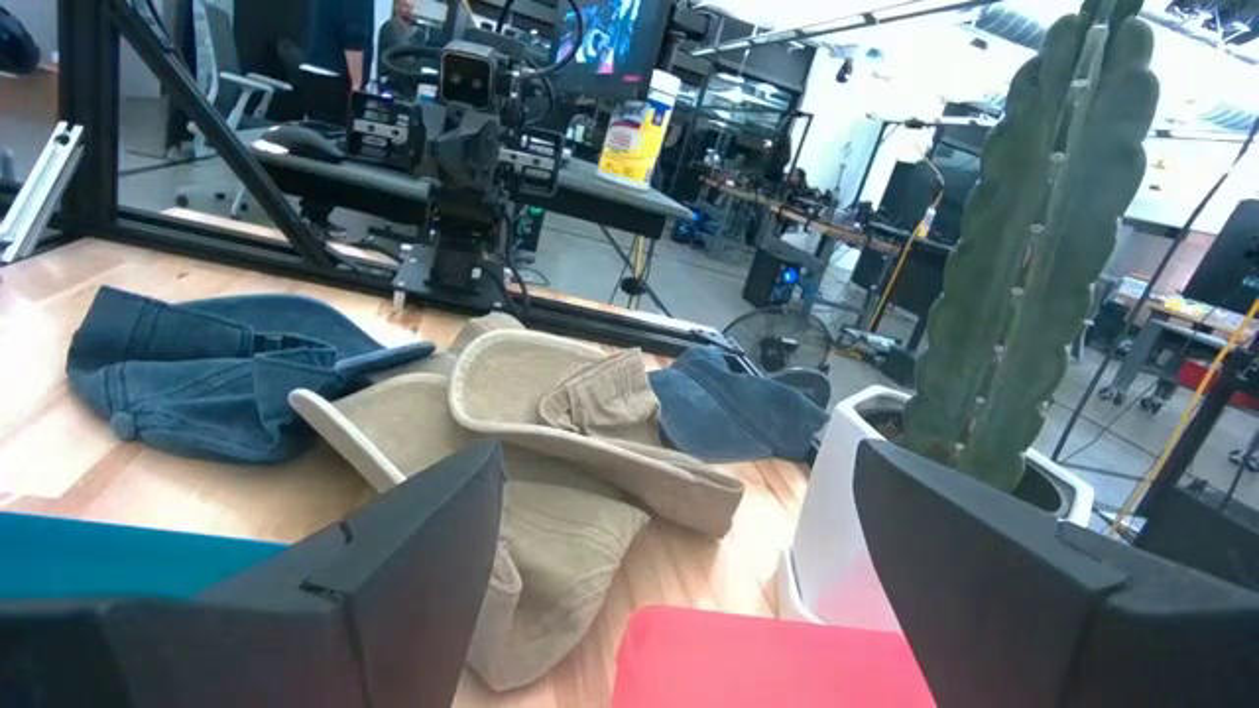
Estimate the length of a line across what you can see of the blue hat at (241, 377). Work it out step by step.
Actual span ≈ 19.0 cm
Edges: (67, 370), (366, 382)
Apparent span = sqrt((366 - 67)^2 + (382 - 370)^2) = 299 px
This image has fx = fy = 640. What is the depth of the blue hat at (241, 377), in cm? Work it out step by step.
Depth = focal length * actual span / apparent span = 640 * 19.0 / 299 = 40.7 cm
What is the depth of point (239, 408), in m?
0.388
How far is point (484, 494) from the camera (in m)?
0.094
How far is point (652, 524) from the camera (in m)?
0.450
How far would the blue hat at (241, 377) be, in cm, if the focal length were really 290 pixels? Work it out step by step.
Depth = focal length * actual span / apparent span = 290 * 19.0 / 299 = 18.4 cm
